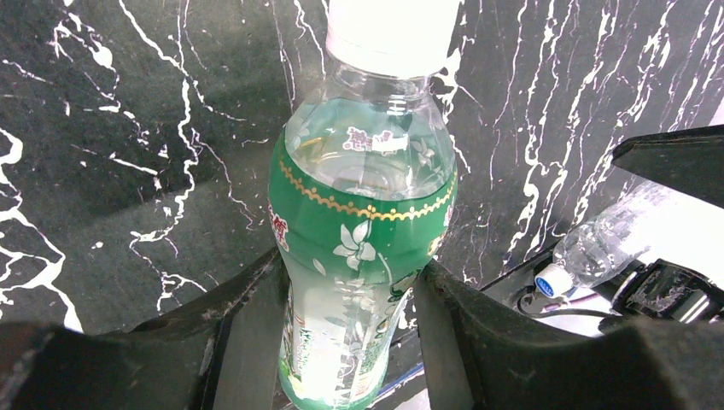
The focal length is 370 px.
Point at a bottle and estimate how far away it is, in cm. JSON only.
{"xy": [363, 222], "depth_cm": 9.6}
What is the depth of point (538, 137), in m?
0.304
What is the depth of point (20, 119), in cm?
12.9
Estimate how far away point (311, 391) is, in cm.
16.2
